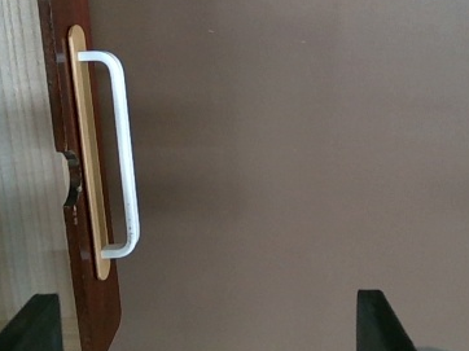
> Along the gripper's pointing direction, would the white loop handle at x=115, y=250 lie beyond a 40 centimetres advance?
No
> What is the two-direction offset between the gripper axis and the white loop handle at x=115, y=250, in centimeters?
Left: 9.1 centimetres, down: 10.2 centimetres
